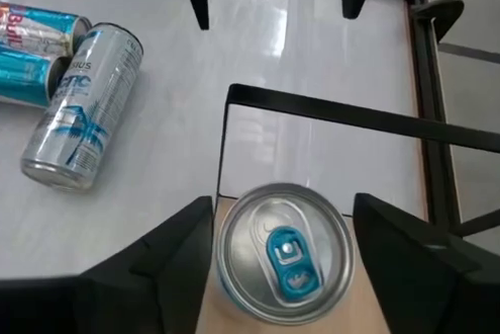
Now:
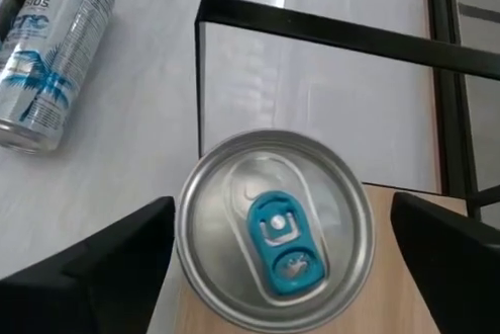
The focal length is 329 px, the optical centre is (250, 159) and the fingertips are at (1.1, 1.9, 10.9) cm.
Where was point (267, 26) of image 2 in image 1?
[279, 107]
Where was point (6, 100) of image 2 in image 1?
[54, 147]
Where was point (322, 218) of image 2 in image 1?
[318, 245]
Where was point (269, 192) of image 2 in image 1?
[281, 227]
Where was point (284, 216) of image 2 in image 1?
[292, 244]
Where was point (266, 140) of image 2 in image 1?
[278, 189]
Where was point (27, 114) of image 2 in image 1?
[72, 159]
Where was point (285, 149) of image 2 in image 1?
[292, 196]
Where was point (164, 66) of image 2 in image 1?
[182, 114]
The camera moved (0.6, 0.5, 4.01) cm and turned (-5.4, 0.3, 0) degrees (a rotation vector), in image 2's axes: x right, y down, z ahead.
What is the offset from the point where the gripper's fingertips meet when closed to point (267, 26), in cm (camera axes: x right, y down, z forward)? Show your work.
Same point in image 1: (279, 107)
Lens distortion: small
Corrected for the turn = (279, 107) rotated by (5.4, -0.3, 0) degrees = (278, 75)
Disparity in y = 75 - 26 = 49 px
Pixels from centre = 75 - 159 = -84 px
Depth = (focal length × move down - pixels from centre × move ahead) / disparity = (329 × 0.5 - (-84) × 4.01) / 49 = (164.5 - (-336.84)) / 49 = 501.34 / 49 = 10.2 cm
Right of the camera = (x - centre x) × depth / focal length = (267 - 250) × 10.2 / 329 = 0.5 cm
Down from the camera = (y - centre y) × depth / focal length = (26 - 159) × 10.2 / 329 = -4.1 cm
From the fingertips = (right, down, depth) - fingertips = (0.5, -4.1, 10.2) - (1.1, 1.9, 10.9) = (-0.6, -6.0, -0.7) cm
Between the fingers? no
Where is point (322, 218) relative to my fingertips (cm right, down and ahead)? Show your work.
Same point in image 1: (318, 245)
Lens distortion: small
Corrected for the turn = (318, 245) rotated by (5.4, -0.3, 0) degrees = (315, 213)
Disparity in x = 315 - 322 = -7 px, too small to triangulate
Estimated depth ≈ 9.4 cm
Right of the camera = (x - centre x) × depth / focal length = (322 - 250) × 9.4 / 329 = 2.1 cm
Down from the camera = (y - centre y) × depth / focal length = (218 - 159) × 9.4 / 329 = 1.7 cm
From the fingertips = (right, down, depth) - fingertips = (2.1, 1.7, 9.4) - (1.1, 1.9, 10.9) = (1.0, -0.2, -1.5) cm
Between the fingers? yes
